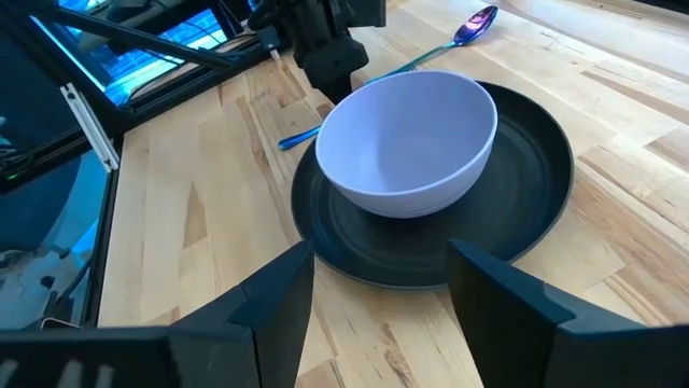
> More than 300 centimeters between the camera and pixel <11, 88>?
no
